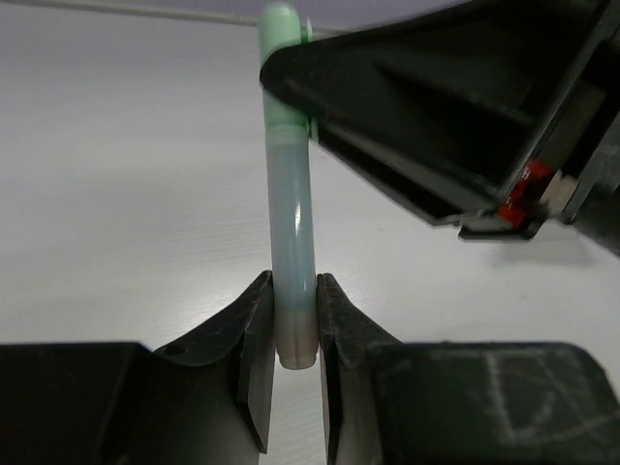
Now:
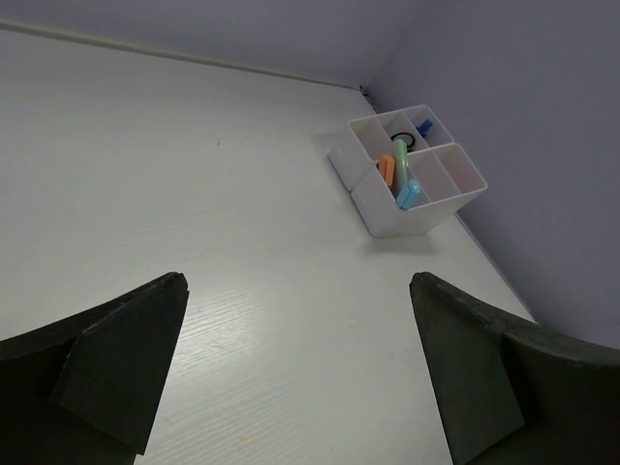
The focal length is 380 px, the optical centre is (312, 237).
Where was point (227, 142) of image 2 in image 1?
hidden
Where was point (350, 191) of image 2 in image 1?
hidden
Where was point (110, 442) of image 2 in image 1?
on the gripper
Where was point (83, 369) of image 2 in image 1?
on the gripper
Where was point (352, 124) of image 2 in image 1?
hidden
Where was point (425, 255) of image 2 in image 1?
[578, 266]
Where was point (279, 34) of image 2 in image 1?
out of view
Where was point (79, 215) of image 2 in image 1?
[150, 216]
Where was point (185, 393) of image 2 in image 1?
hidden
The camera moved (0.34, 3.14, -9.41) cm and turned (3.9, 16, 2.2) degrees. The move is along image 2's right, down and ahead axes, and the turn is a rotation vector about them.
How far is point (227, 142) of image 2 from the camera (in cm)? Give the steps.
In image 1: hidden, so can't triangulate
Estimated depth ≈ 54.9 cm
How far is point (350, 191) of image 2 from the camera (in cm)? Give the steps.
In image 1: hidden, so can't triangulate
Estimated depth ≈ 62.3 cm
